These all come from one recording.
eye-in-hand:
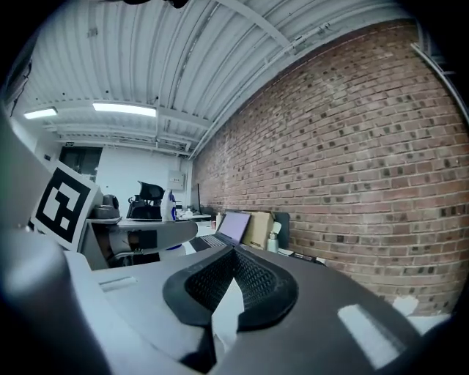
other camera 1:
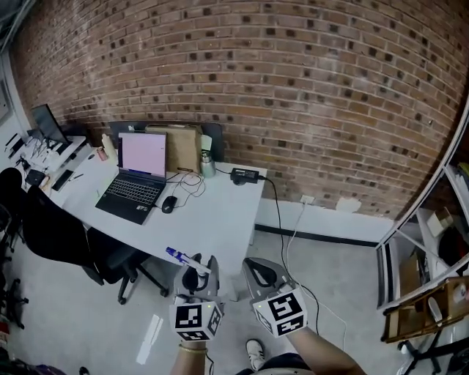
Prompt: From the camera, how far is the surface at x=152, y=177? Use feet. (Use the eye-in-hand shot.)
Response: 9.0ft.

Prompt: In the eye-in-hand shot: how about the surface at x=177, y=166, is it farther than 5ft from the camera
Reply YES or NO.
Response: YES.

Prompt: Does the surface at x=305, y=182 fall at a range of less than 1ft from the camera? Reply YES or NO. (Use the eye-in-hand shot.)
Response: NO.

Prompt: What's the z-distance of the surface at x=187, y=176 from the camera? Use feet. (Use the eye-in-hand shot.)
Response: 10.8ft.

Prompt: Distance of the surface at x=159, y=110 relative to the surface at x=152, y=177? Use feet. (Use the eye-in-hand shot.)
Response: 6.3ft.

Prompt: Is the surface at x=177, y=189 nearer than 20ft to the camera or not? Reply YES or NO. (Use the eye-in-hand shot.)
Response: YES.

